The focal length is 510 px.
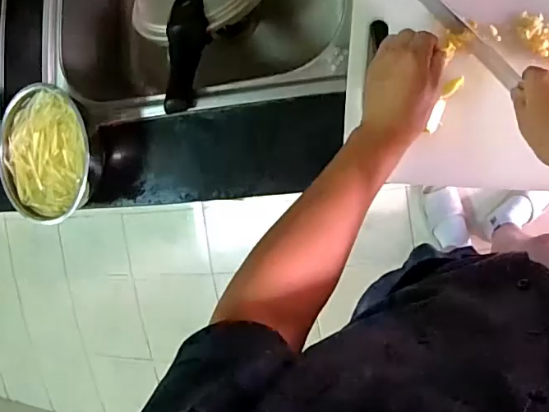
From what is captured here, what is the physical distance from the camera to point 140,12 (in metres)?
0.763

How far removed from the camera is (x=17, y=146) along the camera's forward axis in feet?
2.230

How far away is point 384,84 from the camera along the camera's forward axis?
472 mm

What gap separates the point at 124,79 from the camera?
862 millimetres

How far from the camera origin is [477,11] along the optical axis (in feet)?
1.700

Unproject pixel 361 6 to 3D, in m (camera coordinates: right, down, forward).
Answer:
(0.100, -0.236, 0.561)

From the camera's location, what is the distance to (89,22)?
0.815 metres

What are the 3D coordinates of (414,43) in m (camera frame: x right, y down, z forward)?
(0.139, -0.163, 0.474)

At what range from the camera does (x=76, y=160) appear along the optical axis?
0.647 meters

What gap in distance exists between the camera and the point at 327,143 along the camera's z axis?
596 millimetres

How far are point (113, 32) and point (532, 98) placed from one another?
71.4 centimetres

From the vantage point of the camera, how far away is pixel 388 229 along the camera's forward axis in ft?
4.163

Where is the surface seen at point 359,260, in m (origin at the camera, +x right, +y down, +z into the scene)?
(0.182, 0.120, 1.091)
